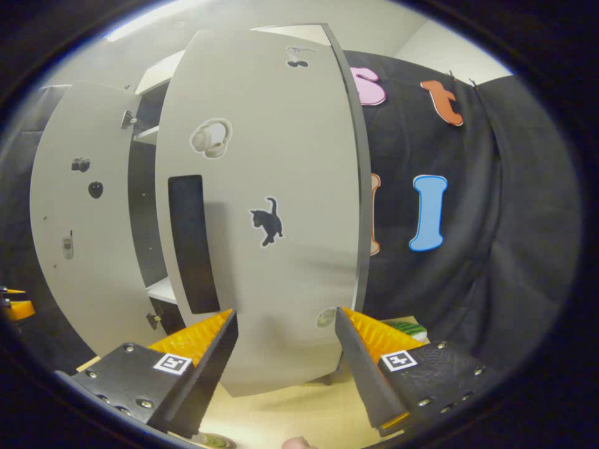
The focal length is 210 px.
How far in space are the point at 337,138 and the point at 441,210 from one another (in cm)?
62.2

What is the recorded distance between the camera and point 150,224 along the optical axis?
0.41 metres

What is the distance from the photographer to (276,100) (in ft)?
0.73

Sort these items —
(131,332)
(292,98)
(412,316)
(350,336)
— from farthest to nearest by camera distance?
(412,316), (131,332), (292,98), (350,336)

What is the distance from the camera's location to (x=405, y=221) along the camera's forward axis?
659mm

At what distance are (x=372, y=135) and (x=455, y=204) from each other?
45.1 centimetres

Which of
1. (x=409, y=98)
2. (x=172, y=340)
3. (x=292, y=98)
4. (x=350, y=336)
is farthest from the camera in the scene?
(x=409, y=98)

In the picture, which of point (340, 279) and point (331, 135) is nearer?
point (331, 135)

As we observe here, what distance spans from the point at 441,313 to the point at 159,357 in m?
1.10

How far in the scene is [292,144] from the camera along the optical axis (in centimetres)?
24.3

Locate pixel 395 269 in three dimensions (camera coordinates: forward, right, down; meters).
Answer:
(0.699, 0.379, 0.196)

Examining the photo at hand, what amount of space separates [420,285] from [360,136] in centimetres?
74.6

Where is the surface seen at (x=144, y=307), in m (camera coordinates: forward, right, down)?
(0.335, -0.372, 0.229)

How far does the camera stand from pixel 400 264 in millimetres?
693

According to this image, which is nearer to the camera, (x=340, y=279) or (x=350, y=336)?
(x=350, y=336)

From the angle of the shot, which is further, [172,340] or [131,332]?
[131,332]

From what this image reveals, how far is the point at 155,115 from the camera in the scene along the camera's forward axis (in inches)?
14.30

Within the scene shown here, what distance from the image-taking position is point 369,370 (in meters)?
0.07

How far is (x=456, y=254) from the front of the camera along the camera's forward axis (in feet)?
2.14

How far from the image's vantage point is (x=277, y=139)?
0.23 meters

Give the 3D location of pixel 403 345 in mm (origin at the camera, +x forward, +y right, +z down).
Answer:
(83, 61, 77)

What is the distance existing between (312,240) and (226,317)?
172mm

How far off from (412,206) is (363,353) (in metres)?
0.70
